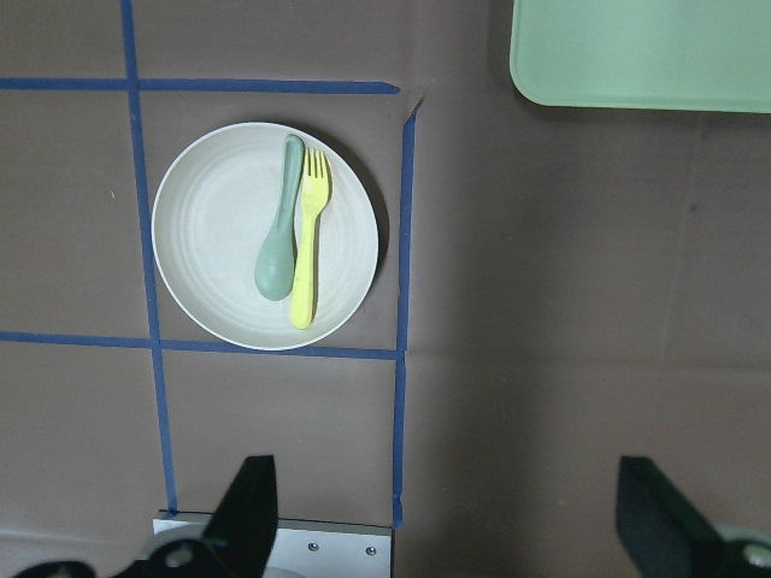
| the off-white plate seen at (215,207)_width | 20.2 centimeters |
